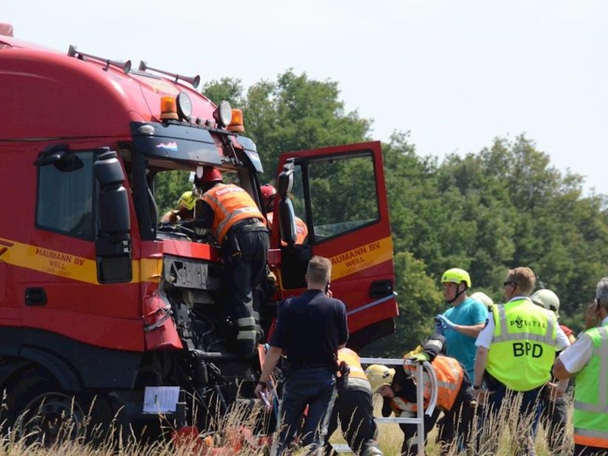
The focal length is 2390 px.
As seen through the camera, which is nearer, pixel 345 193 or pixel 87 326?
pixel 87 326

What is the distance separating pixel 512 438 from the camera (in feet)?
60.7

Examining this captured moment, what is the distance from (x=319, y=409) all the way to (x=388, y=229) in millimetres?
4670

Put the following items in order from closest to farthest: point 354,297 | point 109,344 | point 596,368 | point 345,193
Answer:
point 596,368 < point 109,344 < point 354,297 < point 345,193

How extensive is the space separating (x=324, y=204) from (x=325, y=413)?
16.5 feet

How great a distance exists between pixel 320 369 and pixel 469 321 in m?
5.31

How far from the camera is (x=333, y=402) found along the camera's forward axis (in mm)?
16132

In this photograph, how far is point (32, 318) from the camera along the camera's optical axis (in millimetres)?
17911

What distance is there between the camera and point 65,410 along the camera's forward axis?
17.9 meters

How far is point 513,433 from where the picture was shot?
18.2 metres

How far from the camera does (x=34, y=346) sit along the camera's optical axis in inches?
706

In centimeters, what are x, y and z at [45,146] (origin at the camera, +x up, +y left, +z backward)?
(61, 195, -1797)

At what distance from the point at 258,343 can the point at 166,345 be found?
1818mm

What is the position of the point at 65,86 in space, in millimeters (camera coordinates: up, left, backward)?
(1065, 1799, -17990)

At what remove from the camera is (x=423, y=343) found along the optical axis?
1865 centimetres

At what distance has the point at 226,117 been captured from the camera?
797 inches

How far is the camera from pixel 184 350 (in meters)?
18.0

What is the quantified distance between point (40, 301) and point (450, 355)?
4.76m

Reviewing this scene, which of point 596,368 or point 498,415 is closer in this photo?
point 596,368

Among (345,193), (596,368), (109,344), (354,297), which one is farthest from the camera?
(345,193)

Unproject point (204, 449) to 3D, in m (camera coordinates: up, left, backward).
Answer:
(-1.60, 0.72, -17.27)

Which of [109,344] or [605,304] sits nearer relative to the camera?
[605,304]

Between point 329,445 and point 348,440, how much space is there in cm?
31
